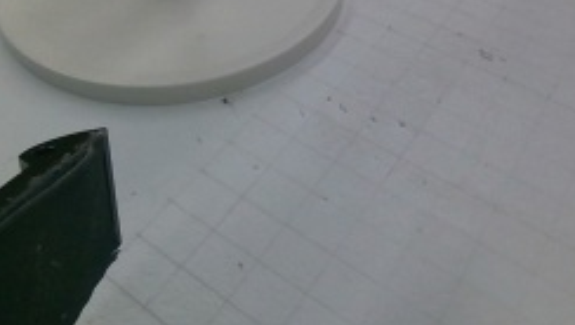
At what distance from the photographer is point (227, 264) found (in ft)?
0.69

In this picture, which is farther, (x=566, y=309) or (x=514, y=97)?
(x=514, y=97)

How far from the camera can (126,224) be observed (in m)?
0.22

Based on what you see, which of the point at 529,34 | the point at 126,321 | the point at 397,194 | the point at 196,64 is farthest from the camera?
the point at 529,34

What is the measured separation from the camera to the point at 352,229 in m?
0.22

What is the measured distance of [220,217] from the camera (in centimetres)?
22.2

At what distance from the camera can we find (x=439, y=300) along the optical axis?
0.20 metres

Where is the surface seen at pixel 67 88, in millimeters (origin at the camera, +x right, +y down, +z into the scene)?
(-112, -38, 262)

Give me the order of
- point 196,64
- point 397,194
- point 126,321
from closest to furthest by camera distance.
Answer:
point 126,321, point 397,194, point 196,64

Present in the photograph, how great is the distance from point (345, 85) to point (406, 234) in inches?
3.49

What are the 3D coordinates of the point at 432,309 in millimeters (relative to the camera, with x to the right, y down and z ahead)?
(56, 56, 199)

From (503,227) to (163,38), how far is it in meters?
0.19

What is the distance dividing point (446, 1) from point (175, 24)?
0.17 meters

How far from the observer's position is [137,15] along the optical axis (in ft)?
0.93

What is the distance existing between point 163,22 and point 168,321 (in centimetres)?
16.1

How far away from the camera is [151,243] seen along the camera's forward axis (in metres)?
0.22

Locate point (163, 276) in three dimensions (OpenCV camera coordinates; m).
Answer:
(-0.048, 0.045, 0.207)

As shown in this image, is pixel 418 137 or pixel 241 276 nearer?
pixel 241 276

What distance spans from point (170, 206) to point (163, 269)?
0.03 m

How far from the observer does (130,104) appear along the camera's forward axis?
0.849 feet

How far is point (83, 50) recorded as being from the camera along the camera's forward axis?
26.7cm

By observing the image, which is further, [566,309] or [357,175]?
[357,175]

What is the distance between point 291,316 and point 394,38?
0.553 ft
